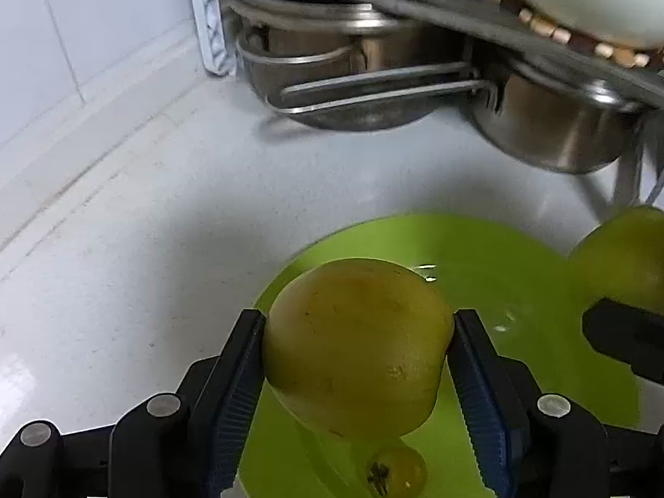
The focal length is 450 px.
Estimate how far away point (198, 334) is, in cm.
24.3
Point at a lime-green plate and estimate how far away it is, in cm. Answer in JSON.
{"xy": [522, 293], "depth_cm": 25.2}
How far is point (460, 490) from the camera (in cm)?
18.3
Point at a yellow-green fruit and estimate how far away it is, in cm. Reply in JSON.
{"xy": [358, 353], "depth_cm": 9.2}
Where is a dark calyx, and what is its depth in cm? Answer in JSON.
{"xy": [380, 475], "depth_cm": 16.9}
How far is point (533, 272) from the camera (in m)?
0.255
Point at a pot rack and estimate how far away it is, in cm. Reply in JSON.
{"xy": [531, 41], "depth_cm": 23.1}
